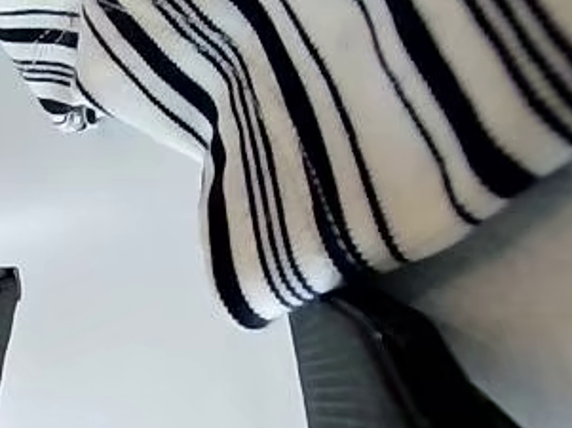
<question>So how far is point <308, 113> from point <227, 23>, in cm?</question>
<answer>1.9 centimetres.</answer>
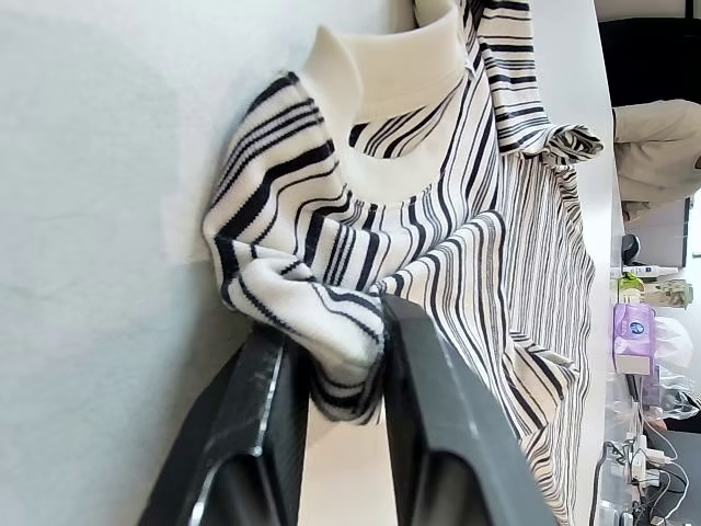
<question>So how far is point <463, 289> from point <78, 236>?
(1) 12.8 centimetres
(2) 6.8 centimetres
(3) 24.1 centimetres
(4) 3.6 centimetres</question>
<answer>(1)</answer>
